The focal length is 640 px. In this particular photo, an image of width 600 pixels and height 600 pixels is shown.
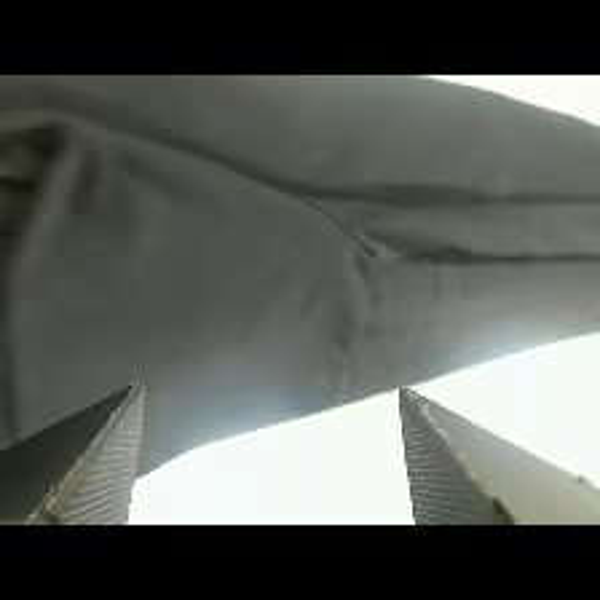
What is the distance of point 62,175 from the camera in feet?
0.807

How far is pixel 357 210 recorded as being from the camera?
1.149 feet

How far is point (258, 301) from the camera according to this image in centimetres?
32.1

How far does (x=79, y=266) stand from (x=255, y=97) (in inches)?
4.28

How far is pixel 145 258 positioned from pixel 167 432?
0.291ft

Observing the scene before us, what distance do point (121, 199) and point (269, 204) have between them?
3.01 inches

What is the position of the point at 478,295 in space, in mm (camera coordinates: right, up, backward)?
(124, 9, -403)

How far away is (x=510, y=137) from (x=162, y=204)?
0.226m

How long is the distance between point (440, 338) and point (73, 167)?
247 mm

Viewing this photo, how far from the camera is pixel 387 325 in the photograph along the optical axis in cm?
38.0

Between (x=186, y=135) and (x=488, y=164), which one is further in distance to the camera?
(x=488, y=164)

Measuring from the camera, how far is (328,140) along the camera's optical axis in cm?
31.9

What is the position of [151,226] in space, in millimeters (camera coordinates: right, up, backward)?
(-54, 36, -273)

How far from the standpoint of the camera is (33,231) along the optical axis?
0.244 meters

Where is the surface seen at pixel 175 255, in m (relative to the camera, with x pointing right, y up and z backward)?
(-0.046, 0.024, -0.284)

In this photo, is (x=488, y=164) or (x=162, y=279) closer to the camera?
(x=162, y=279)

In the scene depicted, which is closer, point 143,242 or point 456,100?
point 143,242

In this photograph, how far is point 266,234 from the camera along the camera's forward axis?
0.314 m

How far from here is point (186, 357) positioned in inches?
11.94

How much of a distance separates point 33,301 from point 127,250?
4.3 centimetres

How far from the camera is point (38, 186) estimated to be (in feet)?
0.797
